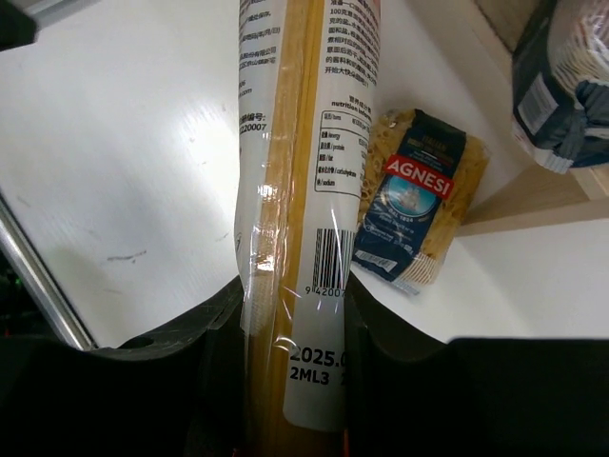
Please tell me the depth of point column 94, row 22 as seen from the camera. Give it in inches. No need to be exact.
16 inches from the camera.
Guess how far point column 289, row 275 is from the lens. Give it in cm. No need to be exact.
It's about 11 centimeters away.
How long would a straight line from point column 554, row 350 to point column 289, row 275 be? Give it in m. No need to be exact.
It comes to 0.09 meters.
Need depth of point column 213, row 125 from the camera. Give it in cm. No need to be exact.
Close to 42 centimeters.
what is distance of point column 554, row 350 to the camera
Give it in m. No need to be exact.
0.03 meters from the camera.
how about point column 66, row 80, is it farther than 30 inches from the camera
no
